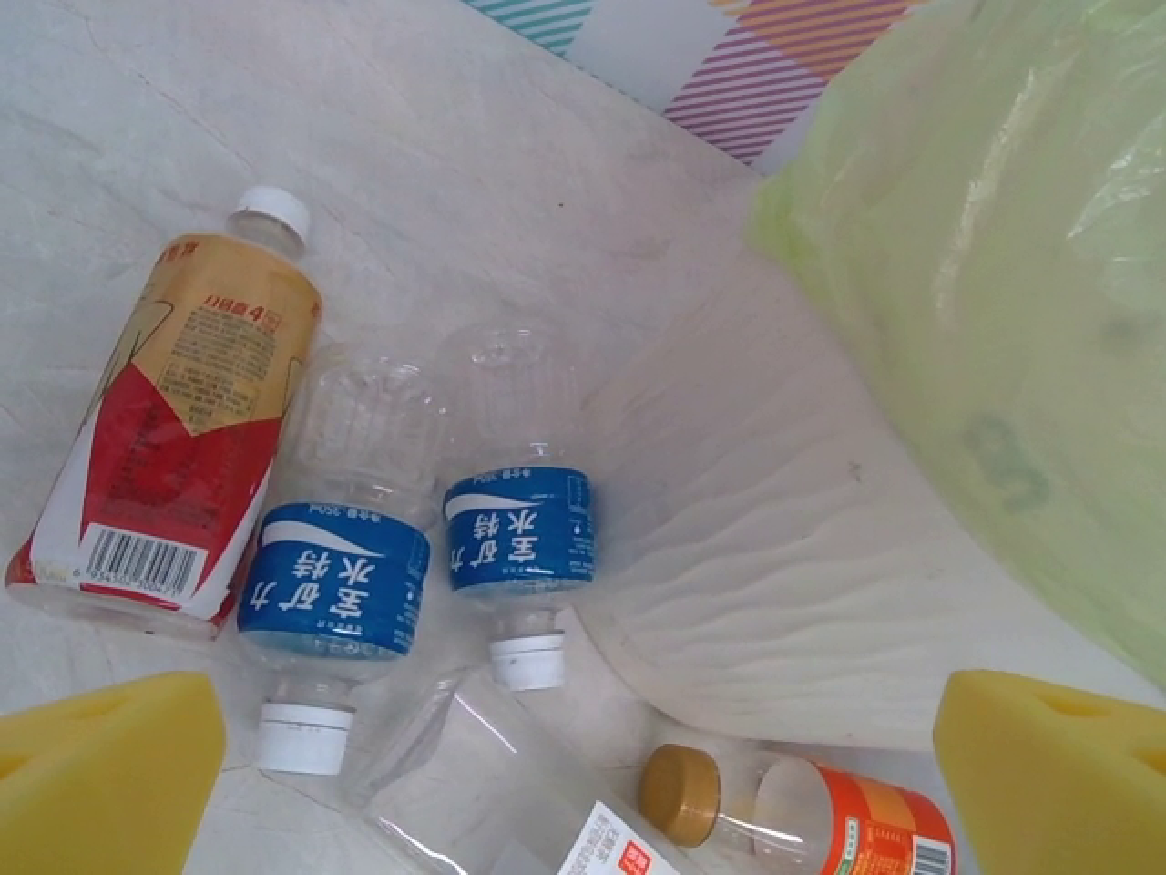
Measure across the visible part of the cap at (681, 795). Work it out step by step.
Physical size ≈ 3.6 cm
Endpoints: (640, 789), (719, 802)
Size in the image = √((719 - 640)² + (802 - 789)²) = 80 px
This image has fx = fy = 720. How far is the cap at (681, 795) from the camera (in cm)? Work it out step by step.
Distance = focal length × physical size / size in the image = 720 × 3.6 / 80 = 32.4 cm
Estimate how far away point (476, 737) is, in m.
0.308
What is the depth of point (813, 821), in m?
0.316
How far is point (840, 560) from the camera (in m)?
0.212
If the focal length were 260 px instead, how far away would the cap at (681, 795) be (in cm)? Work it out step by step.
Distance = focal length × physical size / size in the image = 260 × 3.6 / 80 = 11.7 cm
